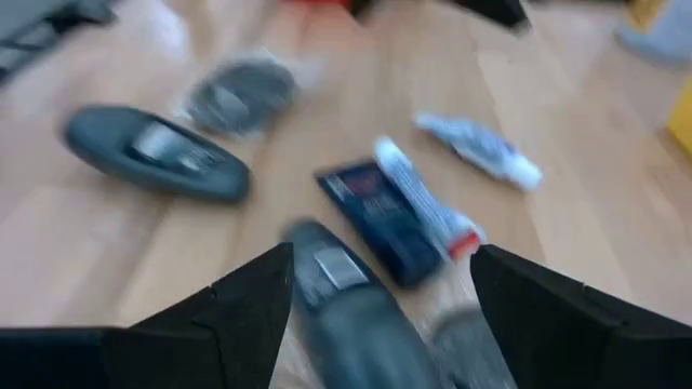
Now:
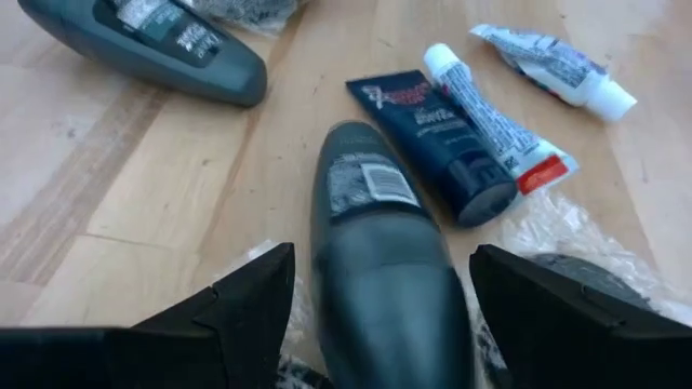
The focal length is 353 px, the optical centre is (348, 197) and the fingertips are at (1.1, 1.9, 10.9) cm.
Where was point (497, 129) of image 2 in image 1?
[429, 210]
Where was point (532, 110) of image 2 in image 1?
[466, 184]
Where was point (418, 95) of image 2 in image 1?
[370, 184]
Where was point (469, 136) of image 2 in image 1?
[405, 220]
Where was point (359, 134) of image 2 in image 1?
[316, 231]
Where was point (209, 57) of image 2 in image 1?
[207, 172]
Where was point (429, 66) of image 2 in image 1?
[378, 158]
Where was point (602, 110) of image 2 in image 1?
[519, 183]
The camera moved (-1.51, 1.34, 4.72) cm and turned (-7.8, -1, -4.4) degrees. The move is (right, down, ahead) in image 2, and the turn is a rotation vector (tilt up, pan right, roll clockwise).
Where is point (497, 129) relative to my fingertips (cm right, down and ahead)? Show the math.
In image 1: (429, 210)
Lens distortion: small
Corrected for the turn = (429, 210) rotated by (7.8, 1, 4.4) degrees = (436, 168)
Disparity in x = 436 - 497 = -61 px
Pixels from centre = 436 - 348 = 88 px
Depth = (focal length × move right - pixels from centre × move ahead) / disparity = (353 × (-1.51) - 88 × 4.72) / (-61) = (-533.03 - 415.36) / (-61) = -948.39 / (-61) = 15.5 cm
Right of the camera = (x - centre x) × depth / focal length = (497 - 348) × 15.5 / 353 = 6.5 cm
Down from the camera = (y - centre y) × depth / focal length = (129 - 197) × 15.5 / 353 = -3.0 cm
From the fingertips = (right, down, depth) - fingertips = (6.5, -3.0, 15.5) - (1.1, 1.9, 10.9) = (5.4, -4.9, 4.6) cm
If I closed now, would that point be between the fingertips? no
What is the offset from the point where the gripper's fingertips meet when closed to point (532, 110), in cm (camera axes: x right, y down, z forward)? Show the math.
In image 1: (466, 184)
Lens distortion: small
Corrected for the turn = (466, 184) rotated by (7.8, 1, 4.4) degrees = (477, 145)
Disparity in x = 477 - 532 = -55 px
Pixels from centre = 477 - 348 = 129 px
Depth = (focal length × move right - pixels from centre × move ahead) / disparity = (353 × (-1.51) - 129 × 4.72) / (-55) = (-533.03 - 608.88) / (-55) = -1141.91 / (-55) = 20.8 cm
Right of the camera = (x - centre x) × depth / focal length = (532 - 348) × 20.8 / 353 = 10.8 cm
Down from the camera = (y - centre y) × depth / focal length = (110 - 197) × 20.8 / 353 = -5.1 cm
From the fingertips = (right, down, depth) - fingertips = (10.8, -5.1, 20.8) - (1.1, 1.9, 10.9) = (9.7, -7.0, 9.9) cm
If I closed now, would that point be between the fingertips? no
